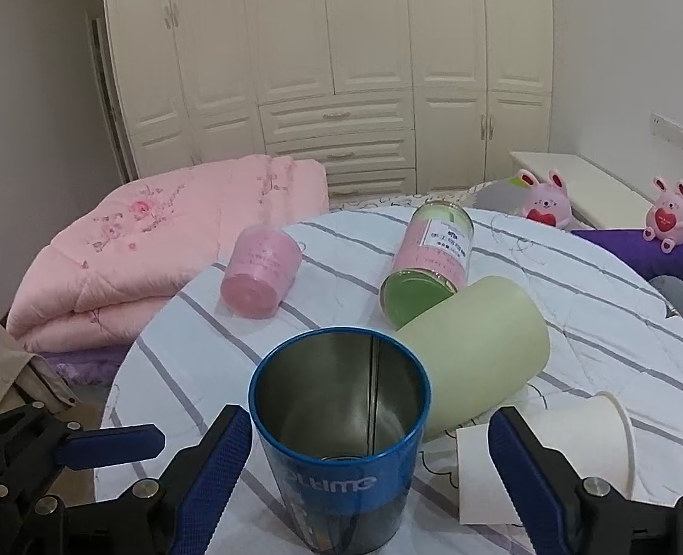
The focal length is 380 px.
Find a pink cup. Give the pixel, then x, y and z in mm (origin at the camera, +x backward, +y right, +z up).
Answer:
(259, 276), at (-319, -70, 2)

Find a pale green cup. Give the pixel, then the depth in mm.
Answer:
[472, 354], 199 mm

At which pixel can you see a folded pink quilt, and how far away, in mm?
(160,255), 847 mm

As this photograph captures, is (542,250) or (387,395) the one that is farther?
(542,250)

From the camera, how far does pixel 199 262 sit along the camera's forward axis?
0.823m

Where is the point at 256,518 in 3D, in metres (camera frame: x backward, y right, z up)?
(-0.181, -0.051, -0.135)

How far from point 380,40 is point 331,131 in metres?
0.539

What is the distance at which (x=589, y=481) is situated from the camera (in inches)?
2.55

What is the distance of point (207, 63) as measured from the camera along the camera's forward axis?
164.7cm

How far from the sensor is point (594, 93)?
1.293 metres

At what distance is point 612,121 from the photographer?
1.218 metres

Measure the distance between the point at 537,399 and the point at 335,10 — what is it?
1.905 m

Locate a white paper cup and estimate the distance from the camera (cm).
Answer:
[593, 439], 13.3 cm

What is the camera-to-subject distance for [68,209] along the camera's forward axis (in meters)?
2.312

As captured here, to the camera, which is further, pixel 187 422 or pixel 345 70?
pixel 345 70

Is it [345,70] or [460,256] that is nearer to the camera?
[460,256]

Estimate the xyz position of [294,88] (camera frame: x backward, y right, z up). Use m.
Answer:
(-1.741, -0.246, 0.953)

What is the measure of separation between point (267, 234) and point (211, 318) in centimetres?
9.6

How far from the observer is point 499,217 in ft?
1.511

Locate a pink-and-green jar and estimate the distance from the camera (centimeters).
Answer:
(427,273), 27.0 centimeters

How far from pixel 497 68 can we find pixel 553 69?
33.0 centimetres

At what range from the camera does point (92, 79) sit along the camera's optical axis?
2.528m
